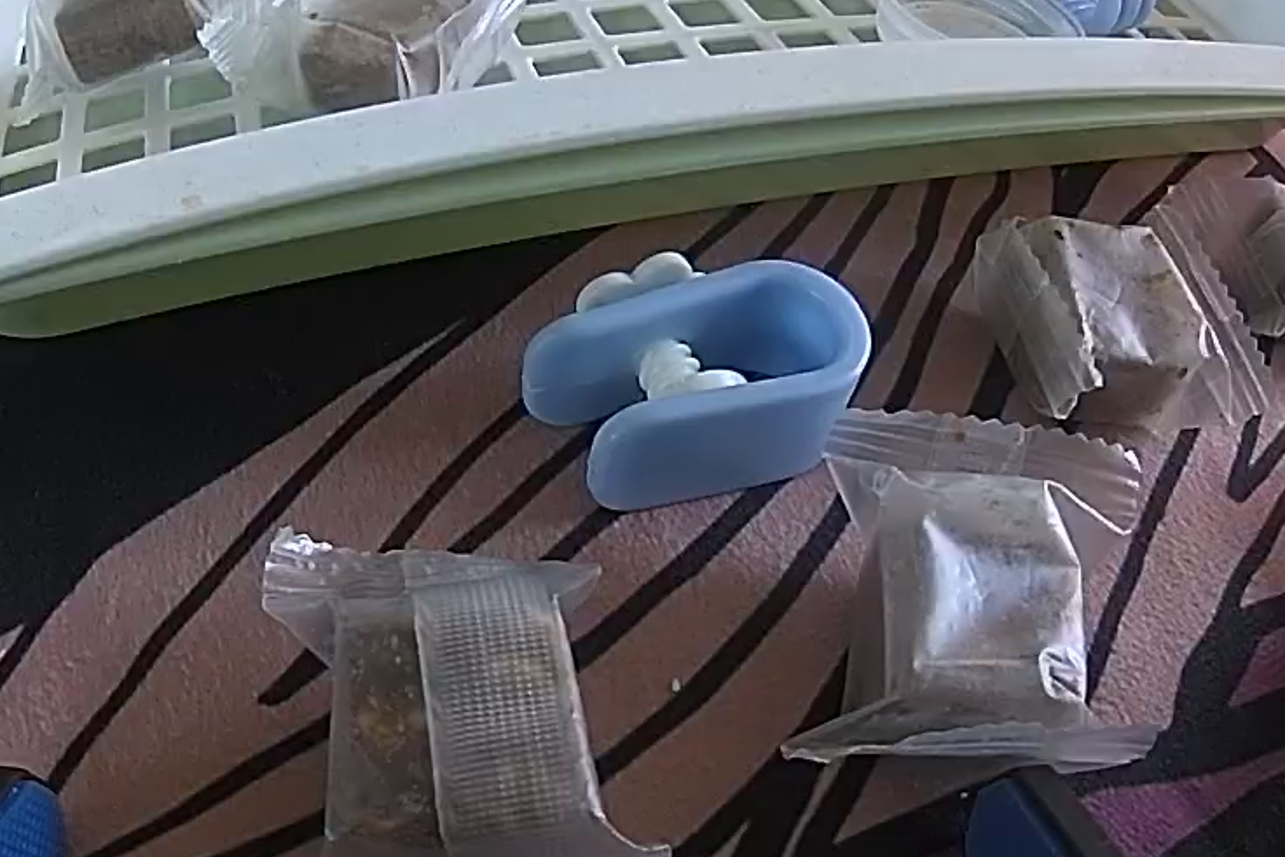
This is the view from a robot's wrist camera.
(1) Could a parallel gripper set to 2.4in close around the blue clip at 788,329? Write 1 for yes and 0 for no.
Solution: 1
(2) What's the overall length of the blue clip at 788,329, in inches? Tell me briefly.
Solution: Looks like 1.7in.
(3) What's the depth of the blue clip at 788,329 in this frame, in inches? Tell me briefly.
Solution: Estimated at 5.3in.
